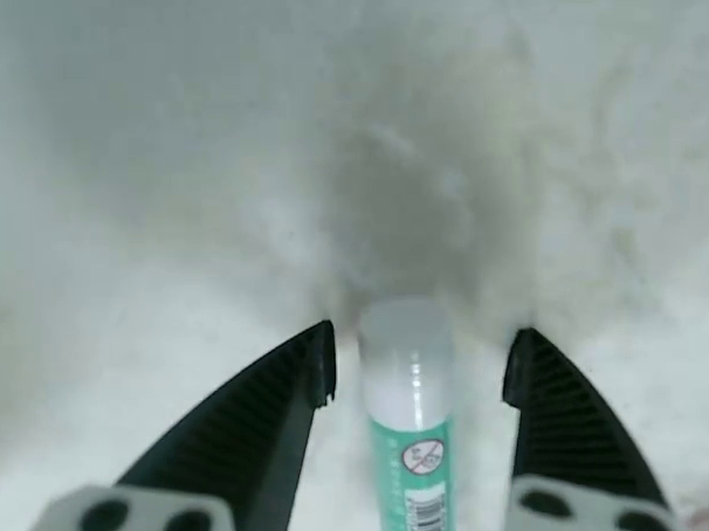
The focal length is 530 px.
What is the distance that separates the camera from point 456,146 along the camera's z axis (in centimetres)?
11.9

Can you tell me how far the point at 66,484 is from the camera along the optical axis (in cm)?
17.7

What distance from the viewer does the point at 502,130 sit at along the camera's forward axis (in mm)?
116

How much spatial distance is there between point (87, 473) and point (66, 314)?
6.1 cm

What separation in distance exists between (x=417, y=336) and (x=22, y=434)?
131mm

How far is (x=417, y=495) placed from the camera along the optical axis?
0.146 meters

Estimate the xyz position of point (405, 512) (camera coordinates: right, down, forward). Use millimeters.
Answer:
(15, 71, 150)

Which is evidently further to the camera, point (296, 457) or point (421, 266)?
point (421, 266)

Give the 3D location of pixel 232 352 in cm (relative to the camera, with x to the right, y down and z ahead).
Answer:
(-3.4, 2.4, 14.8)

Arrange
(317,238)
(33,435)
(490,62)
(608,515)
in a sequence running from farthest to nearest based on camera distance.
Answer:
(33,435), (317,238), (490,62), (608,515)

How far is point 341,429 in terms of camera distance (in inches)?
6.27

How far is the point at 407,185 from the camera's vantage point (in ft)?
0.404

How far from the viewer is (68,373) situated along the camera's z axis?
15.6 cm

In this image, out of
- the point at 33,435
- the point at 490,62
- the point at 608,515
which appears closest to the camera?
the point at 608,515

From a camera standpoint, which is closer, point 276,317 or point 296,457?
point 296,457

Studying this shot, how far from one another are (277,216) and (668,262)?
0.096 m

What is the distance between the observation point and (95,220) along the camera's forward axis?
0.437ft

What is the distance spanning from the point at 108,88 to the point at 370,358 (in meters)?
0.087

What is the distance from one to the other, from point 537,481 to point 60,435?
0.490ft

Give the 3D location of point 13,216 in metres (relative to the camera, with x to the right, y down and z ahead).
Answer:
(-0.086, -0.012, 0.134)

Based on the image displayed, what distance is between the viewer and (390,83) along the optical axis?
0.372 ft

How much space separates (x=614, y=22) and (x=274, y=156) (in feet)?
0.250

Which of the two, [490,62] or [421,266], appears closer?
[490,62]
